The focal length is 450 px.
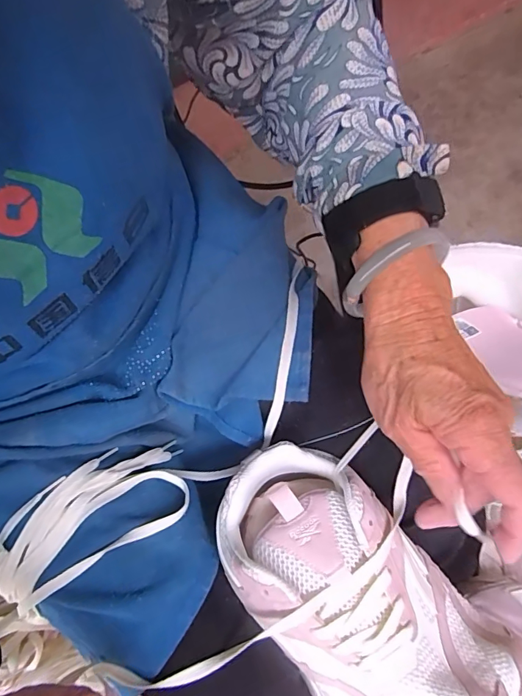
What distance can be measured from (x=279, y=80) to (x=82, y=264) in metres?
0.170

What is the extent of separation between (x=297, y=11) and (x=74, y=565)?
375 millimetres

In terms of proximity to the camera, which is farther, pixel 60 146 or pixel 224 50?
pixel 224 50

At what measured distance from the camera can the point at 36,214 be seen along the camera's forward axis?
24.1 cm

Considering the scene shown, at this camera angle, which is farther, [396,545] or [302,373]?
[302,373]

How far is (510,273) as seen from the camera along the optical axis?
1.355 ft

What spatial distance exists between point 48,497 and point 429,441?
26.2 cm

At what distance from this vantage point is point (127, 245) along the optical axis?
30.0cm

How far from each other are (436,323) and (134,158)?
197mm

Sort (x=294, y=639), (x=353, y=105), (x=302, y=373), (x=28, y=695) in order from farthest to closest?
(x=302, y=373) → (x=294, y=639) → (x=353, y=105) → (x=28, y=695)

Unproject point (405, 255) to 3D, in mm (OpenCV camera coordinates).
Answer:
(77, -49, 252)

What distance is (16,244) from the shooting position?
242 mm

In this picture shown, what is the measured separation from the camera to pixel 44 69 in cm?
20.5

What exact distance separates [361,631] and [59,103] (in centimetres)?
34.5

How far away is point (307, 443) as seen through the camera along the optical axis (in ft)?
1.207

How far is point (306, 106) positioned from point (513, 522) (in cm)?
25.7

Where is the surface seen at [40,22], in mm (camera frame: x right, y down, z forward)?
(-92, -134, 195)

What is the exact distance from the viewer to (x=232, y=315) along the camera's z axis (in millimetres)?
374

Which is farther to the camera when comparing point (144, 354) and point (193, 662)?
point (144, 354)

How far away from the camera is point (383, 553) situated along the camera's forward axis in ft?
0.981

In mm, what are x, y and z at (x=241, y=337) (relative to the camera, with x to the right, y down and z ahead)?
(-16, -7, 368)

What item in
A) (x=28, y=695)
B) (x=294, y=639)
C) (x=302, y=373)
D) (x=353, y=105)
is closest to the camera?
(x=28, y=695)

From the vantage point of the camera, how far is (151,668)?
11.12 inches
